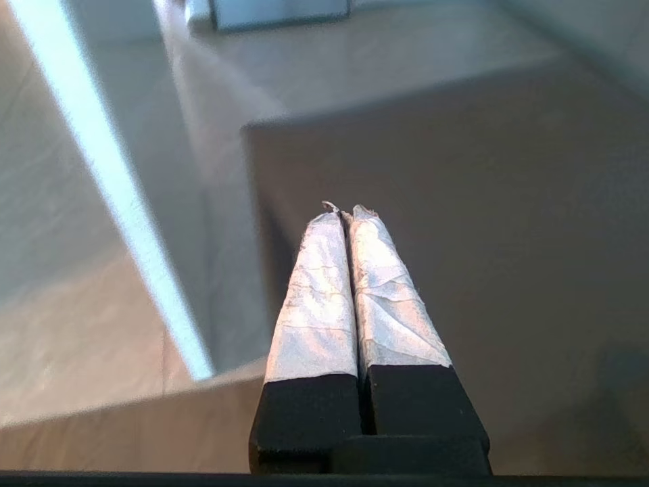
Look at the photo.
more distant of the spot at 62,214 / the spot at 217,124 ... the spot at 217,124
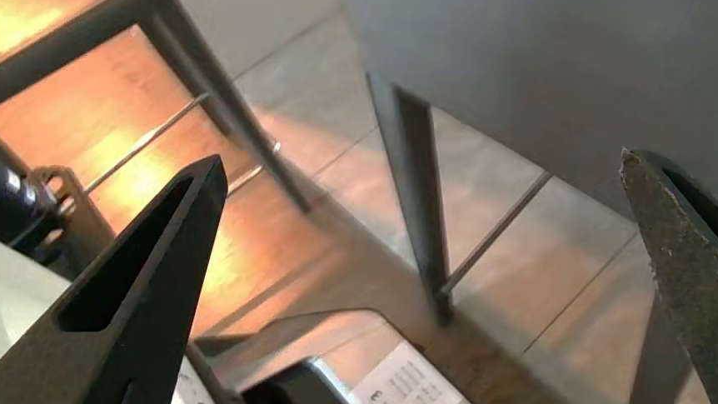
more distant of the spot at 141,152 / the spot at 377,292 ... the spot at 141,152
